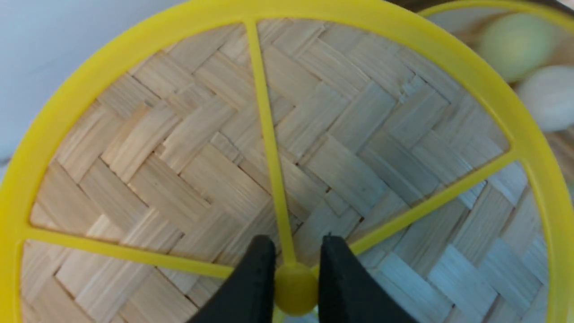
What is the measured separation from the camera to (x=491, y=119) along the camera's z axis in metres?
0.159

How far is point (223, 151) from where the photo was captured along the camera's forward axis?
0.142 meters

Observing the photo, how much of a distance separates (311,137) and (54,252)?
0.098 metres

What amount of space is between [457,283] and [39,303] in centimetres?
14.3

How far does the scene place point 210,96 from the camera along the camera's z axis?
14.7 cm

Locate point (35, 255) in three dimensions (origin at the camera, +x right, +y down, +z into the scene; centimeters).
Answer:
(-8.7, 3.1, 14.0)

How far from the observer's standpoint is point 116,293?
0.135m

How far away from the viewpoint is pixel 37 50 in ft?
0.852

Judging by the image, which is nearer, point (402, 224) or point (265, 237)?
point (265, 237)

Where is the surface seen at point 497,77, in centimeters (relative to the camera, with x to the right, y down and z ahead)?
(8.3, -3.6, 16.2)

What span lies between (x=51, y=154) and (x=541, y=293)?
18.4cm

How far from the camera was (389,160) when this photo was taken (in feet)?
0.483

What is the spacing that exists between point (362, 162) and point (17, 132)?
305mm

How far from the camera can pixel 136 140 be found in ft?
0.470

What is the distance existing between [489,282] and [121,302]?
0.128 meters

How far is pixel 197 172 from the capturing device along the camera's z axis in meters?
0.141

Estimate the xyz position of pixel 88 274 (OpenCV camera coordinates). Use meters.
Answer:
(-0.068, 0.036, 0.137)

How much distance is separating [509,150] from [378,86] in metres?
0.057

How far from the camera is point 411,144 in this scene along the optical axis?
0.150 meters

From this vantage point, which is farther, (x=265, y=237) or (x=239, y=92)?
(x=239, y=92)

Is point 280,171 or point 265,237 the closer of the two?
point 265,237
